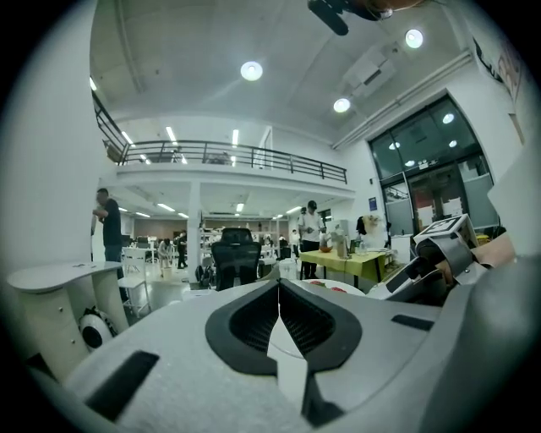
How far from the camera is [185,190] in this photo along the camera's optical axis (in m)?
3.30

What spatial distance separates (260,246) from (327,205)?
5542 mm

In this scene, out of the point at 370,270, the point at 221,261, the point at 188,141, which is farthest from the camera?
the point at 188,141

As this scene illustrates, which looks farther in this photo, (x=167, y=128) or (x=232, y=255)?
(x=167, y=128)

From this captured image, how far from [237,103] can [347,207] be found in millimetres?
5706

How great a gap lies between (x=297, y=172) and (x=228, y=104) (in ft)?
10.74

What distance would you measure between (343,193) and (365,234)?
174.1 cm

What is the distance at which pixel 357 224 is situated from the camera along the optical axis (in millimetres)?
4280

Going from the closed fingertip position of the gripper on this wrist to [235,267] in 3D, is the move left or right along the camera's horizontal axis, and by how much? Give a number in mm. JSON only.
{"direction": "left", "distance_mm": 420}

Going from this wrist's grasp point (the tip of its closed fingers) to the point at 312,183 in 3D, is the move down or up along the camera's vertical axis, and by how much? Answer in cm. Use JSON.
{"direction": "up", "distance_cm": 111.2}

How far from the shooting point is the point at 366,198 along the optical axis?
419.8cm

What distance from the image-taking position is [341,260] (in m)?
1.35

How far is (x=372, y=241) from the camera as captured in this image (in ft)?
12.51

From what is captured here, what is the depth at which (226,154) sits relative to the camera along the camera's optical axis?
132.07 inches

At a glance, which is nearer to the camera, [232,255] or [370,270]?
[232,255]

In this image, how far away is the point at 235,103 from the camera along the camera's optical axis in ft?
10.74

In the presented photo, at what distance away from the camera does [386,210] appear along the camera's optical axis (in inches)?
146.44

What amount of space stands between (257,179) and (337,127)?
469.4 cm

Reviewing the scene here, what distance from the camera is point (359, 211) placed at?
4.47 metres

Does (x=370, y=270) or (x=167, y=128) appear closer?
(x=370, y=270)

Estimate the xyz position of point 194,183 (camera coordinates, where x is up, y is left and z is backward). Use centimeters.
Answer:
(81.2, 191.2, -273.9)

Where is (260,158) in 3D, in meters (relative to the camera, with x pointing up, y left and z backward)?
(1.899, 0.442, -3.939)

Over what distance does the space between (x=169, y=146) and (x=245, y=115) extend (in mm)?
2690

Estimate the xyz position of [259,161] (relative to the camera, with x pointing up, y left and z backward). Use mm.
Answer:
(1773, 492, -3924)

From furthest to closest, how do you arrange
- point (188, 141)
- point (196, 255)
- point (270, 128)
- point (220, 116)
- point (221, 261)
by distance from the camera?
point (270, 128) > point (220, 116) > point (188, 141) > point (196, 255) > point (221, 261)

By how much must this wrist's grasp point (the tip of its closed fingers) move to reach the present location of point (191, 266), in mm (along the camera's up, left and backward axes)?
(-1047, 1827, -2310)

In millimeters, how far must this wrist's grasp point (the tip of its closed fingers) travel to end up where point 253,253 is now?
1256
